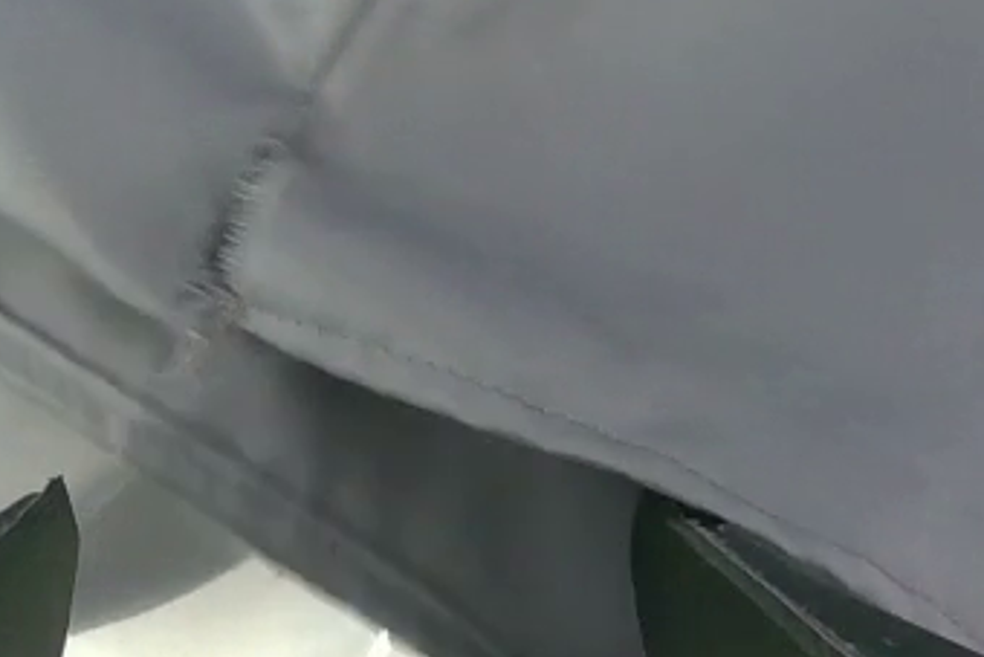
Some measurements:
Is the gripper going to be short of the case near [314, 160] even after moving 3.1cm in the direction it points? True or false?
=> True
